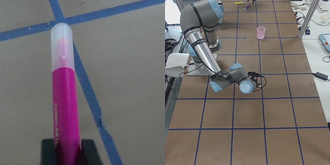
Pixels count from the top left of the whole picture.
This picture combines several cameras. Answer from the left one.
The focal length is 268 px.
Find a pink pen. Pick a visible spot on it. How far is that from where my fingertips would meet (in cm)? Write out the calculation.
Where the fingertips would meet: at (67, 157), depth ≈ 16.0 cm
Pink pen: at (64, 113), depth ≈ 15.4 cm
Forward = object depth - fingertip depth = 15.4 - 16.0 = -0.6 cm
Right of the fingertips ≈ -0.2 cm
Down from the fingertips ≈ -2.8 cm
Straight-line distance = √(forward² + right² + down²) = √((-0.6)² + (-0.2)² + (-2.8)²) = 2.9 cm
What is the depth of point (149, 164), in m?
0.236
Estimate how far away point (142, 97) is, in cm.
26.2
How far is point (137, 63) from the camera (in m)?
0.277
